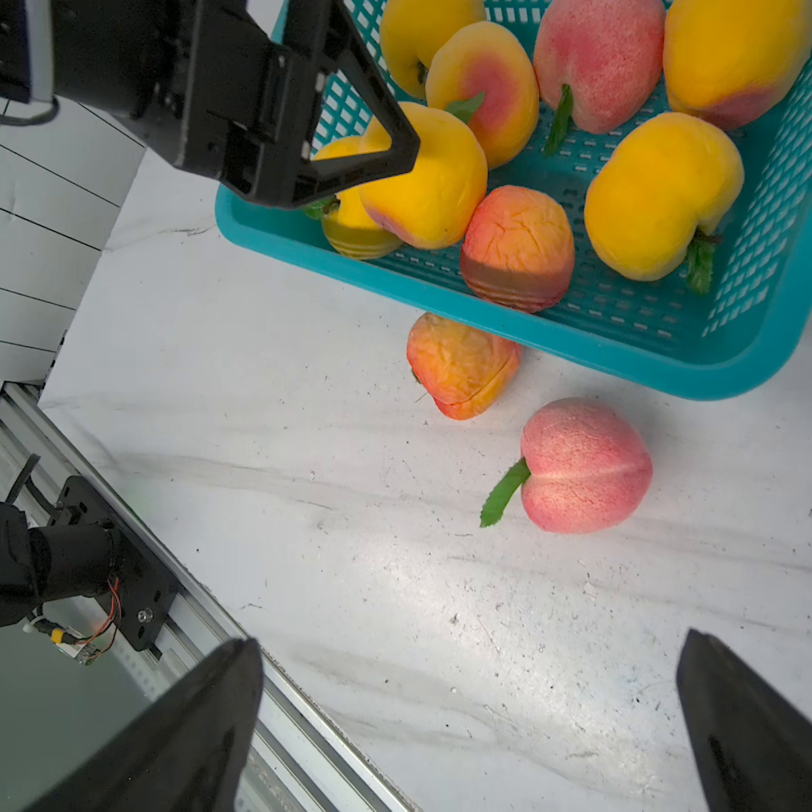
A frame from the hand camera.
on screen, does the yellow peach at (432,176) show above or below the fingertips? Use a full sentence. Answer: The yellow peach at (432,176) appears above the fingertips in the camera image.
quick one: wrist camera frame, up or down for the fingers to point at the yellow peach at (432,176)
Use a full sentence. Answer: To line up on the yellow peach at (432,176), the camera view shows the gripper should go up.
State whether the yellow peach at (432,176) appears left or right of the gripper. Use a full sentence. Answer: Compared with the jaws, the yellow peach at (432,176) is off to the left.
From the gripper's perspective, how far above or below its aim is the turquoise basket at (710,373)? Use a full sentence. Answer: Measured in the wrist cam image, the turquoise basket at (710,373)'s vertical distance from the end effector's aim line is 1.6 centimetres up.
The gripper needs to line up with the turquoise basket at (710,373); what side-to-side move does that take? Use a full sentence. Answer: The side-to-side move that centers the gripper on the turquoise basket at (710,373) is 9.8 centimetres right.
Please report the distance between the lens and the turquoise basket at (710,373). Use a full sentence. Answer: The camera sees the turquoise basket at (710,373) at a depth of 18.5 centimetres.
